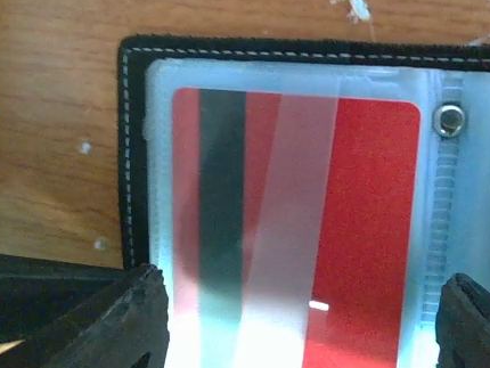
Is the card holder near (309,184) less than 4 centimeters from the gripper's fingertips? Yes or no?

Yes.

